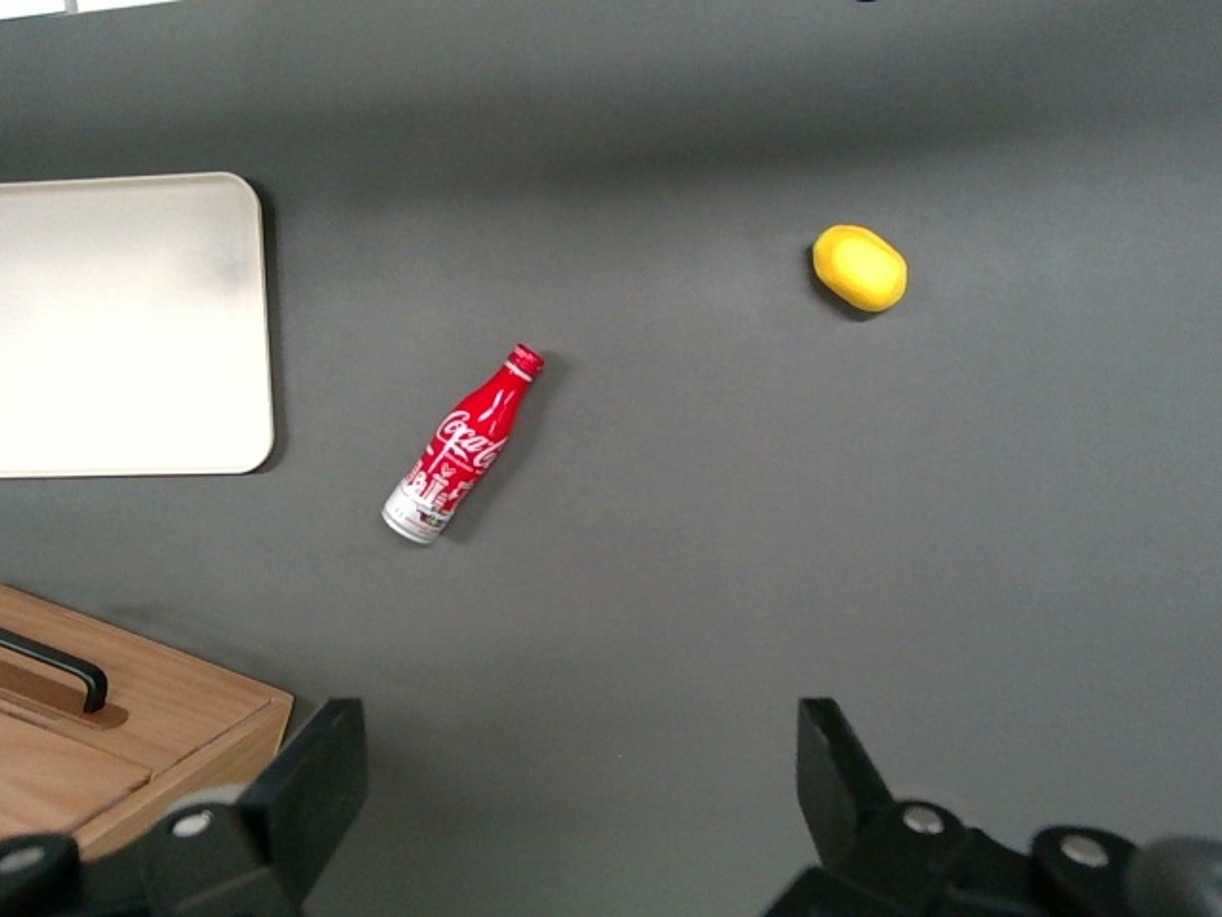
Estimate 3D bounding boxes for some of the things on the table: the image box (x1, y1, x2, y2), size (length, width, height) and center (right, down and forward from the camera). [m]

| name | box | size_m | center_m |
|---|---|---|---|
| yellow lemon | [813, 225, 907, 313] | [0.081, 0.055, 0.035] | [0.205, -0.157, 0.605] |
| red coca-cola bottle | [382, 344, 544, 544] | [0.190, 0.052, 0.045] | [-0.120, -0.012, 0.636] |

